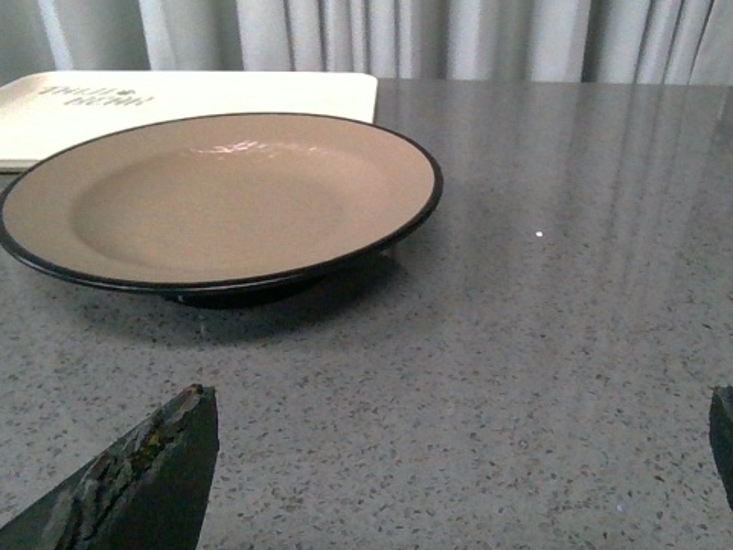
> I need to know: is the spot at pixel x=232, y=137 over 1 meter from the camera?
No.
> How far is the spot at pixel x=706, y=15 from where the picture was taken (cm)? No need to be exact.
64 centimeters.
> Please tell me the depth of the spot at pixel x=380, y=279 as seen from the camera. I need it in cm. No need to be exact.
33 centimeters.
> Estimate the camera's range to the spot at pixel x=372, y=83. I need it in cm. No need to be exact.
64 centimeters.
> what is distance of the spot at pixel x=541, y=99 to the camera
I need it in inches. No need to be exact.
25 inches.
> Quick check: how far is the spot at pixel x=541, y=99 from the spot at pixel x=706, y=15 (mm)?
221 millimeters.
